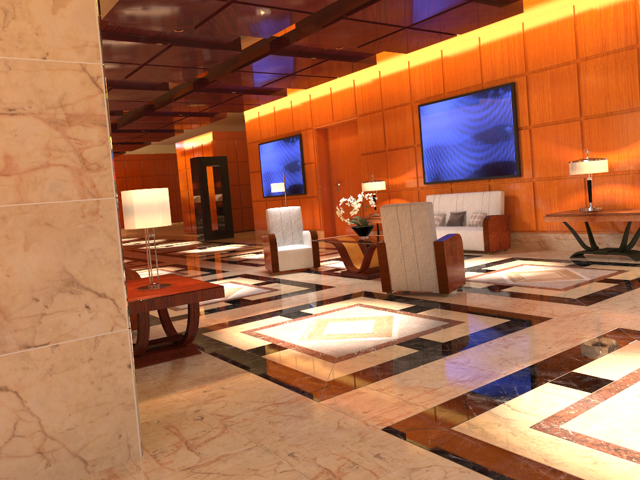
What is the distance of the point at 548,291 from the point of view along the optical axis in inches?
212

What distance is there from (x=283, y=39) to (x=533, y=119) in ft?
13.0

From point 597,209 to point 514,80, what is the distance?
256 centimetres

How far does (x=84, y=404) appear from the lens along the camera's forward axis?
2402mm

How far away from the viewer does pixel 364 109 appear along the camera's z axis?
1136 cm

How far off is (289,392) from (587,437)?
5.15 ft

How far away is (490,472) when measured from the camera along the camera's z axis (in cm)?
216

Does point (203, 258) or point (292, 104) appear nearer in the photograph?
point (203, 258)

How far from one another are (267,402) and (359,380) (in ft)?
1.91

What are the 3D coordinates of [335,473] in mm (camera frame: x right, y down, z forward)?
(62, 1037, 2247)

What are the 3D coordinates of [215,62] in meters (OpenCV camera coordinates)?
(-1.61, -2.40, 8.54)

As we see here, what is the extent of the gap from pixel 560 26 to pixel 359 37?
285cm

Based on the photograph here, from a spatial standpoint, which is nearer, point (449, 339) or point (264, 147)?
point (449, 339)

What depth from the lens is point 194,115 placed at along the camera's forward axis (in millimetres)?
13781

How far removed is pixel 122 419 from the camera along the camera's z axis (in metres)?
2.50

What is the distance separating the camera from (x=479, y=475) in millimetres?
2137

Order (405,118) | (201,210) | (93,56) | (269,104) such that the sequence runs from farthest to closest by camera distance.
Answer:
(201,210)
(269,104)
(405,118)
(93,56)

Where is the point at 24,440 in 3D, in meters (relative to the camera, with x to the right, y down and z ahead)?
(-1.21, 0.91, 2.27)

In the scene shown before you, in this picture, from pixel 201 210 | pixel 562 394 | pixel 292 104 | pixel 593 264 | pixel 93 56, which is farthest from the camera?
pixel 201 210

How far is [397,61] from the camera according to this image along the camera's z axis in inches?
414

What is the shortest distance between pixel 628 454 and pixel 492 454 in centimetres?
52

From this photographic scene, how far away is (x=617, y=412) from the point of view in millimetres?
2587

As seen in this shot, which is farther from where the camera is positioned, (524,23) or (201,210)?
(201,210)
